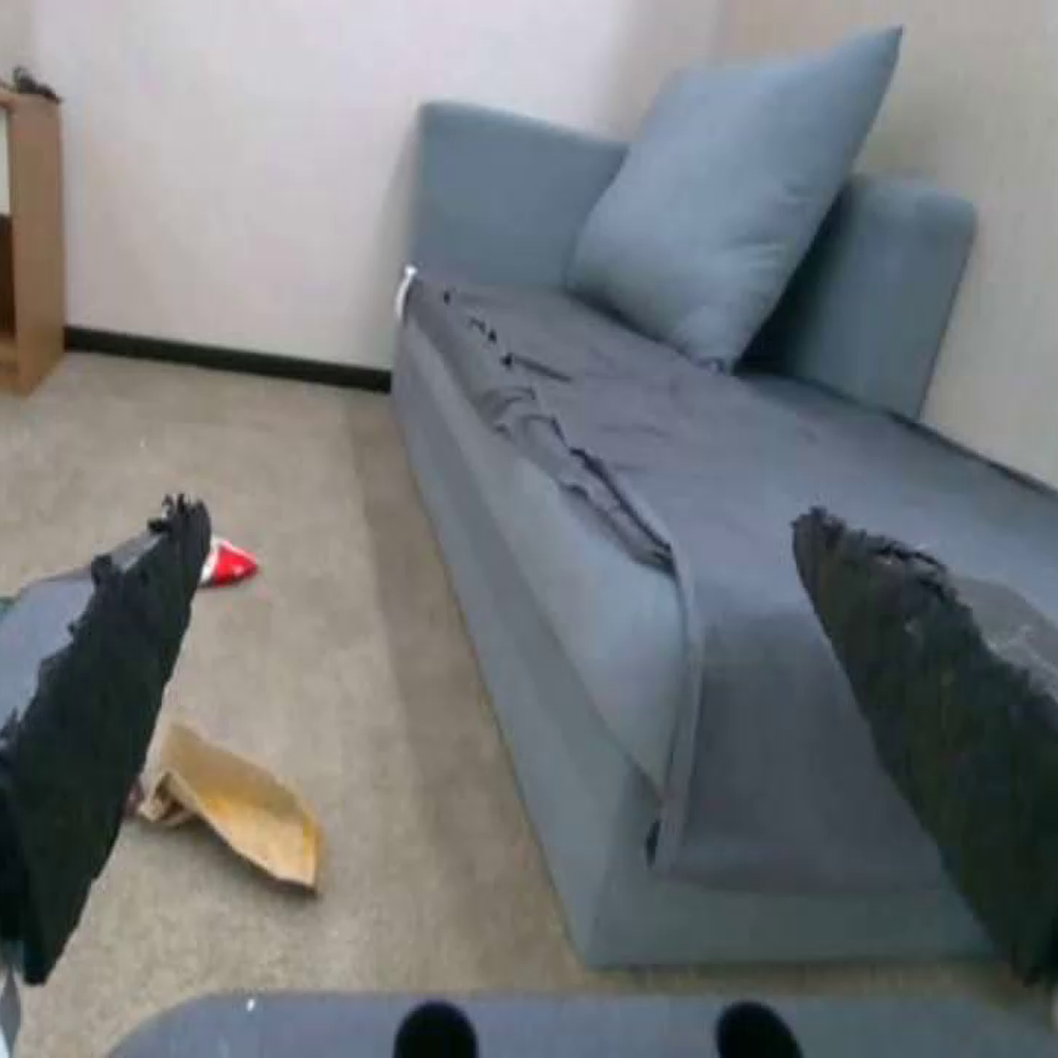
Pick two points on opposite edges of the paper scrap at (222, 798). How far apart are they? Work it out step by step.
Real span ≈ 16.4 cm
Edges: (156, 767), (320, 846)
Span in the image = √((320 − 156)² + (846 − 767)²) = 182 px
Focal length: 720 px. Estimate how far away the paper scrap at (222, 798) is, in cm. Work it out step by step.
Depth = focal length × real span / span in the image = 720 × 16.4 / 182 = 64.9 cm
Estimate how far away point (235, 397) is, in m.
1.716
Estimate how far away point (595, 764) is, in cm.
62.7
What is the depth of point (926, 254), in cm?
116.4
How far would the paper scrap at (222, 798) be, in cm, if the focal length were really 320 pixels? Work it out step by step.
Depth = focal length × real span / span in the image = 320 × 16.4 / 182 = 28.8 cm
